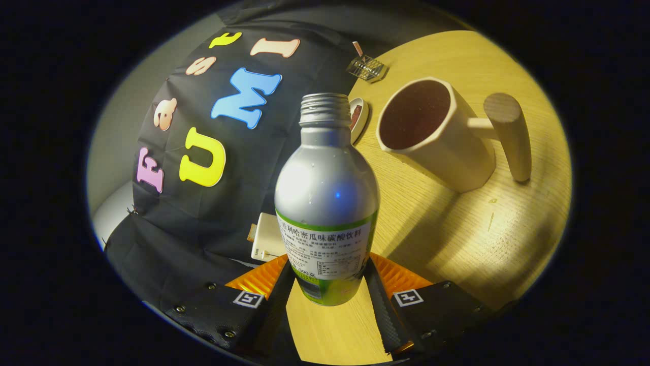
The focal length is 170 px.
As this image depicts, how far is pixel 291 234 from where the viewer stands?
8.8 cm

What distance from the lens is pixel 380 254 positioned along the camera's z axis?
231 mm

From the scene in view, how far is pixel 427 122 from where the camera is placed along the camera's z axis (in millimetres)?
149

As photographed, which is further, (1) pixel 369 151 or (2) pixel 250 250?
(2) pixel 250 250

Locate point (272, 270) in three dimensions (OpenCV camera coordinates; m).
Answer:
(-0.044, 0.071, 0.108)

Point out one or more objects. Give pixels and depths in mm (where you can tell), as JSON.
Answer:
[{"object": "thick wooden handle", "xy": [508, 134]}, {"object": "wooden table", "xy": [457, 234], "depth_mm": 140}, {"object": "cream cup", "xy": [447, 147], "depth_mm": 93}, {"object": "small round white disc", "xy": [359, 119], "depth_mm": 398}, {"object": "silver bottle", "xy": [327, 188], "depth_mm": 76}, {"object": "small white box", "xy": [265, 239], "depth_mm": 449}]

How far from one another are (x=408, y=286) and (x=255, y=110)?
855 mm

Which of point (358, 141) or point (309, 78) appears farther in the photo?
point (309, 78)

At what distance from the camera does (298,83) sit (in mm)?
638

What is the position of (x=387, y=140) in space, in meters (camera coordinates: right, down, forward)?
(0.051, -0.050, 0.137)

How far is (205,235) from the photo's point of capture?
0.736 metres

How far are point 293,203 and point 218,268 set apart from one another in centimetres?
102.4

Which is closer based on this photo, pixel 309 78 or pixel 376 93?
pixel 376 93

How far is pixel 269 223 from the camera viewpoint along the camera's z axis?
53.3 cm

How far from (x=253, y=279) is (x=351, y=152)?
115mm

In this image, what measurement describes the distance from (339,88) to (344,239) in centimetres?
85.2

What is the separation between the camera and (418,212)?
0.203 metres

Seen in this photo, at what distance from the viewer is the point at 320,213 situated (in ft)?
0.250
